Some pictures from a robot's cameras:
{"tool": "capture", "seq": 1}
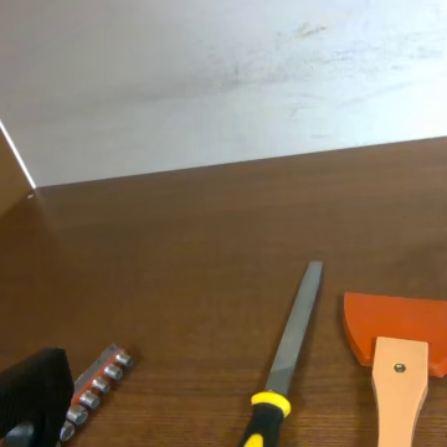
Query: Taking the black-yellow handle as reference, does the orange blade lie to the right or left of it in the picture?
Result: right
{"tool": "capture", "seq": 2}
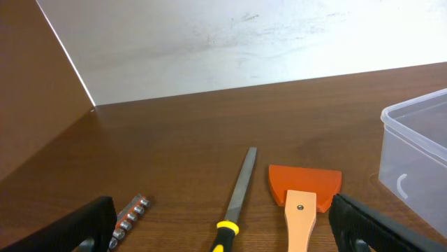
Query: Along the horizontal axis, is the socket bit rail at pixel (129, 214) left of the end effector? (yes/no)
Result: yes
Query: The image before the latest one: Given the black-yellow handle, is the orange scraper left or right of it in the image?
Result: right
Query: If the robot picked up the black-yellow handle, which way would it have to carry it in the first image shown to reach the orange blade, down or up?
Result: up
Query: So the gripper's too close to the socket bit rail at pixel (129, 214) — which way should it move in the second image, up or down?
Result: up
